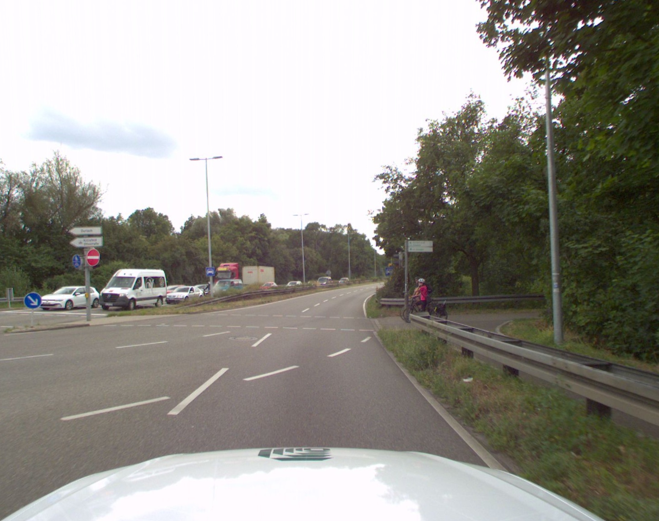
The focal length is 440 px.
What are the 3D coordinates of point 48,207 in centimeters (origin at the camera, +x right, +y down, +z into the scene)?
(-3506, -648, 5180)

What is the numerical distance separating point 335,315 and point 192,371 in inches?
590

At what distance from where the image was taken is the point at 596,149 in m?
8.00

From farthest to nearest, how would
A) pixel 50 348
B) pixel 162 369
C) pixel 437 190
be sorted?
pixel 437 190
pixel 50 348
pixel 162 369

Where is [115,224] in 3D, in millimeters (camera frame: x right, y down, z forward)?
(-27022, -4403, 53153)

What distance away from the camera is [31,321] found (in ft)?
62.3

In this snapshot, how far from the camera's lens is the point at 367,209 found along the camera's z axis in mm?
24775

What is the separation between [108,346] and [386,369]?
6997 mm

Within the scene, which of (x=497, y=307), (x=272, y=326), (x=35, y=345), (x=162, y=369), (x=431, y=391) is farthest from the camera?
(x=497, y=307)

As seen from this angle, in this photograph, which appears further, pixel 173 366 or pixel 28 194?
pixel 28 194

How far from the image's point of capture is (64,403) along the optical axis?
5.26 m

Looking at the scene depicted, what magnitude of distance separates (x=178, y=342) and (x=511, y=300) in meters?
18.1

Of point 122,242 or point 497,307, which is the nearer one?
point 497,307

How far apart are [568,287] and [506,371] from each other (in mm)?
6661

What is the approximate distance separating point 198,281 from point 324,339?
54154mm

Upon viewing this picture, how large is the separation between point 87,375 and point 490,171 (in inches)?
499

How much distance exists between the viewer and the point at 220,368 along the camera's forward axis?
796 cm

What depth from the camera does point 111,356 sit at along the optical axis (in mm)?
8885

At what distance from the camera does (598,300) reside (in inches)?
431

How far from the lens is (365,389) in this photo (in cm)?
650

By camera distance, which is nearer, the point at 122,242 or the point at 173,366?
the point at 173,366

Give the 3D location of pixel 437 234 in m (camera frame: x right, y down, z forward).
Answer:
(5.43, -1.26, 23.46)

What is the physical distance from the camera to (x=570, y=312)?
38.6 feet
